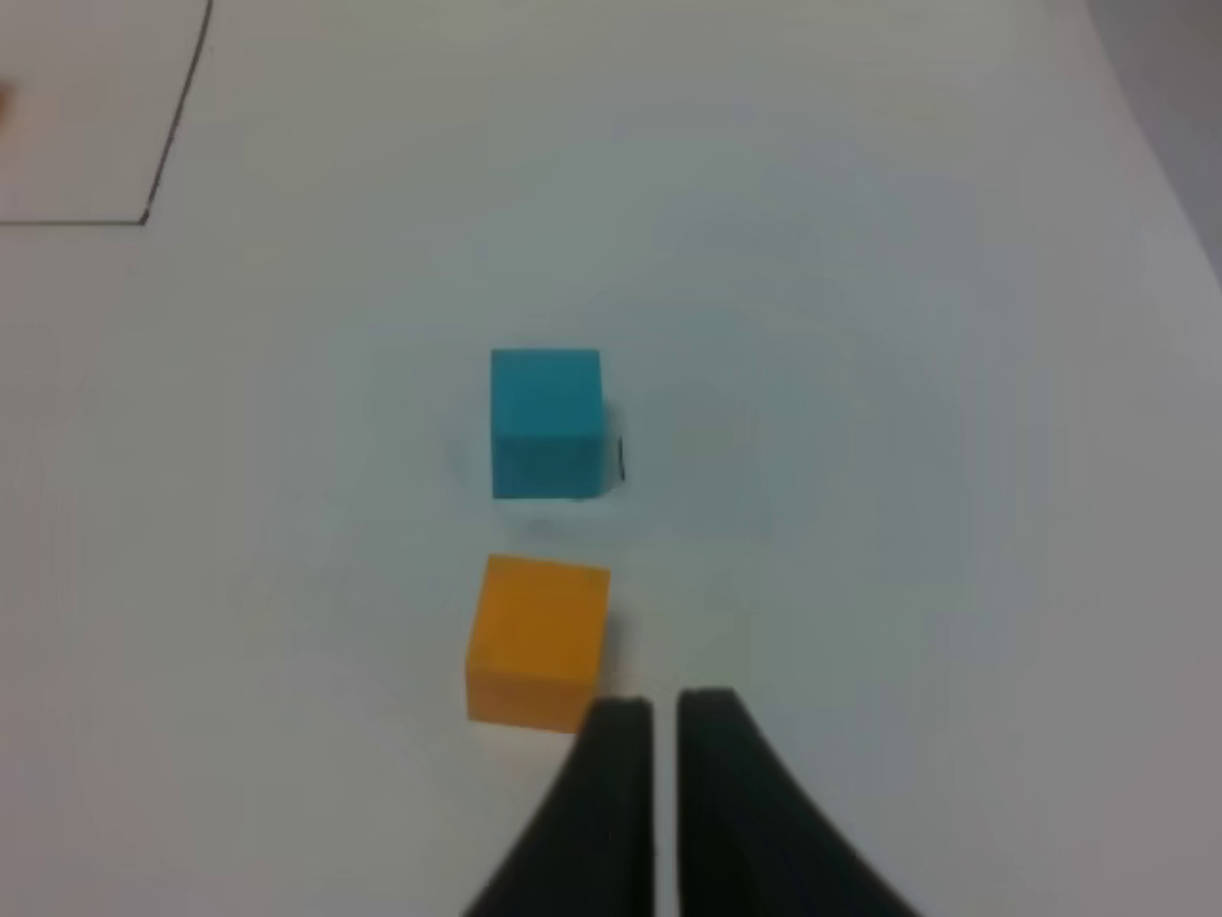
Prompt: Is the orange block located at (537, 640) wider than a width of 0.02 m? (yes/no)
Response: yes

Prompt: If someone slid the blue block located at (548, 423) over to the orange block located at (537, 640), would it travel up or down in the frame?
Response: down

Prompt: Would a finger opening of 0.094 m be wide enough for the blue block located at (548, 423)? (yes/no)
Response: yes

